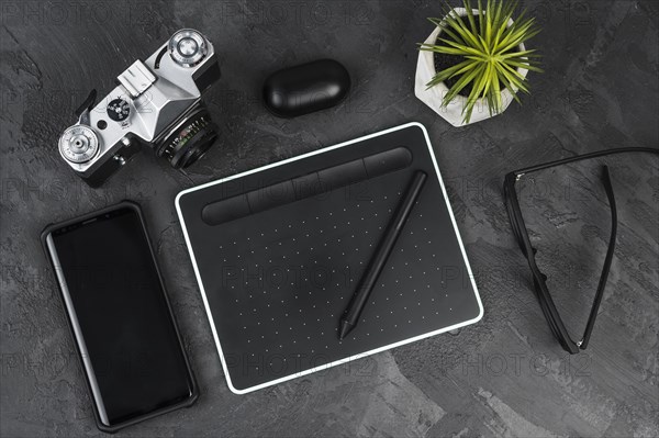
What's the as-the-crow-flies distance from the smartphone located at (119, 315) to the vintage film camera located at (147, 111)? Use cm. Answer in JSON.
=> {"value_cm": 16}
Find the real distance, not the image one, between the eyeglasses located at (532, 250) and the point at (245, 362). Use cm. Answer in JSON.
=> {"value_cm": 23}
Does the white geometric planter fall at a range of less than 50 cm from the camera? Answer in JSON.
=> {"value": false}
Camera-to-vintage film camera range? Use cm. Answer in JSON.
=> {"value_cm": 63}
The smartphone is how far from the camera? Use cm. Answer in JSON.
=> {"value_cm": 69}
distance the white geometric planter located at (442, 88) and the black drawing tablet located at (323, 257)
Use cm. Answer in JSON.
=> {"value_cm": 16}
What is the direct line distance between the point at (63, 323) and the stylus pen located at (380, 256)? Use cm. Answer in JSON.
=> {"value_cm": 25}
